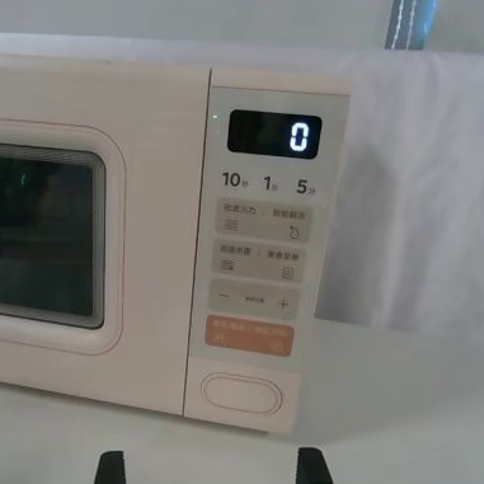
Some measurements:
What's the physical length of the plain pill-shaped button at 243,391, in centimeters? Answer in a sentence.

The maximum extent of the plain pill-shaped button at 243,391 is roughly 5.6 cm.

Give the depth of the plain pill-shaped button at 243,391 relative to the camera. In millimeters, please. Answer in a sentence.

From the lens, the plain pill-shaped button at 243,391 is about 356 mm away.

